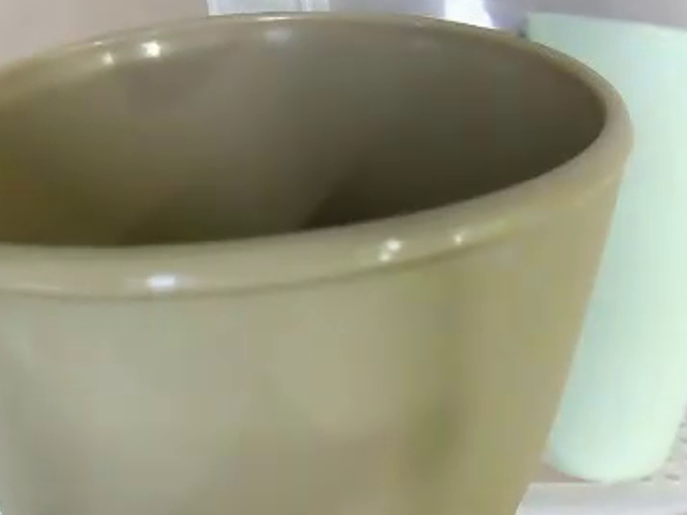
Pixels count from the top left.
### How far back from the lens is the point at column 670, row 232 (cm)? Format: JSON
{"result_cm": 19.2}

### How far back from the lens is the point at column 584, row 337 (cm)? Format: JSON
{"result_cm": 21.8}

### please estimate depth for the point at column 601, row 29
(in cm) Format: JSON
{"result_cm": 18.0}

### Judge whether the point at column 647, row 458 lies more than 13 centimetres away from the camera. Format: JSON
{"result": true}

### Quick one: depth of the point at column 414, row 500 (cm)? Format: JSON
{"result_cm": 6.2}

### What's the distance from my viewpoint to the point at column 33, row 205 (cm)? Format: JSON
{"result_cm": 10.3}

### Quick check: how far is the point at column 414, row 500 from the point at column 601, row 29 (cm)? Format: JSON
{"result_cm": 16.0}

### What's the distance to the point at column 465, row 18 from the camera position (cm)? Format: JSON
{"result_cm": 28.0}

